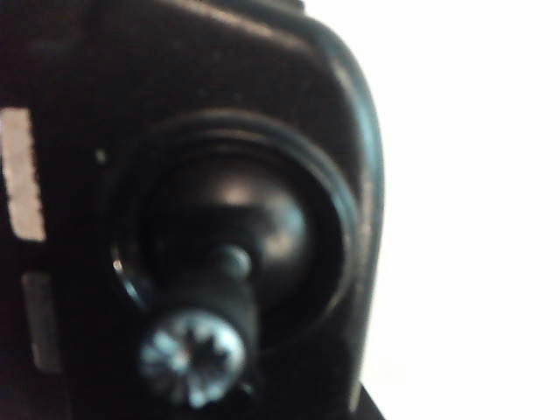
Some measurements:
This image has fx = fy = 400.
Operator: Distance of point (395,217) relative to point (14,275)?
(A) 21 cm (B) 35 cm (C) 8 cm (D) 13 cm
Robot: C
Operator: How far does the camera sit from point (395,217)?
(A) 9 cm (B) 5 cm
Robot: A
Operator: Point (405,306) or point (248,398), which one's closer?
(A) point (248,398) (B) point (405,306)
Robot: A
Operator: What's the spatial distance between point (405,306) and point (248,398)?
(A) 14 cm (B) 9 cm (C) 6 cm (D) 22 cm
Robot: C
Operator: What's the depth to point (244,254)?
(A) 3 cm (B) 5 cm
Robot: B
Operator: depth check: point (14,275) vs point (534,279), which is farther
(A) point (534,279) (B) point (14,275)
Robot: A
